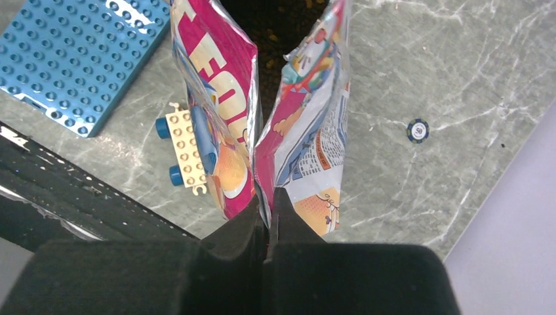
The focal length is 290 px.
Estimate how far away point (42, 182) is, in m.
0.353
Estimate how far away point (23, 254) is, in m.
0.356
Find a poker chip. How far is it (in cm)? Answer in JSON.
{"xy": [417, 127], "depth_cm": 45.5}
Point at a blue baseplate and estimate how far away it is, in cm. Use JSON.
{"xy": [80, 44], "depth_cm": 32.9}
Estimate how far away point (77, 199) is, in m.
0.363
